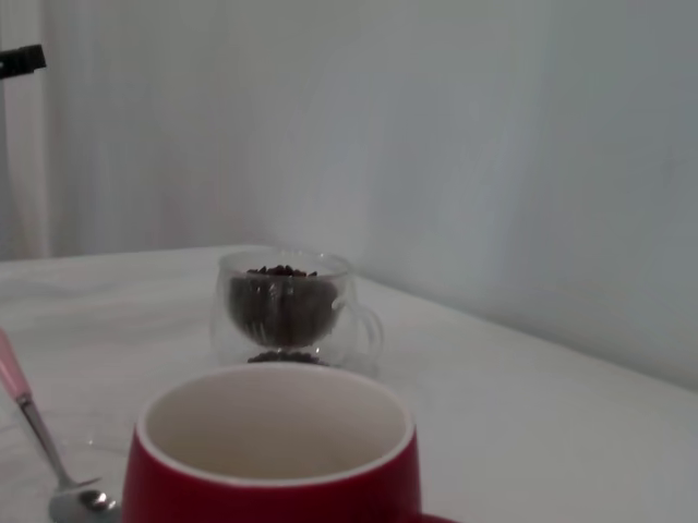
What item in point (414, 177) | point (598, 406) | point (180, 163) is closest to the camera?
point (598, 406)

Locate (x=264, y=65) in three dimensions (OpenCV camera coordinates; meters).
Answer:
(-0.106, -0.228, 0.767)

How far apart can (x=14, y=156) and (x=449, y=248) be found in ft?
2.595

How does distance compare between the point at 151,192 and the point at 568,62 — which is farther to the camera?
the point at 151,192

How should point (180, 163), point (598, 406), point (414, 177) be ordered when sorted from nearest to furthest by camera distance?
point (598, 406) < point (414, 177) < point (180, 163)

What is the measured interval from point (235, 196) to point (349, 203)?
203 millimetres

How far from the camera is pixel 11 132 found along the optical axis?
106.0 centimetres

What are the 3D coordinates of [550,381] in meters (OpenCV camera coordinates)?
(0.143, 0.088, 0.490)

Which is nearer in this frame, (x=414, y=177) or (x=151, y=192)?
(x=414, y=177)

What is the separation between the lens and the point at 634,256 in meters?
0.513

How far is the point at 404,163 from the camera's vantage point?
652mm

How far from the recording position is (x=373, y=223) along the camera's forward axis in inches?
27.32

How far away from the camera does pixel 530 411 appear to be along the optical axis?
442 mm

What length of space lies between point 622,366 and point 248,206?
0.487 m

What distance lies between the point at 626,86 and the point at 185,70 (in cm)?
58.0

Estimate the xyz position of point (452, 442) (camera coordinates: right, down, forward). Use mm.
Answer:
(58, 109, 400)

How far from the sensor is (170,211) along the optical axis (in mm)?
958

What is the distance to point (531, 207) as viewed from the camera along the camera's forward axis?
22.24 inches

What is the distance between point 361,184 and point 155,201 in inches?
16.36

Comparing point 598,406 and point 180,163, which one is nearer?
point 598,406

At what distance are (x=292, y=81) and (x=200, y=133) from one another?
0.194 meters

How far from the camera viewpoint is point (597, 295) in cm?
53.8

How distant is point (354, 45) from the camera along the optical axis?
667 millimetres
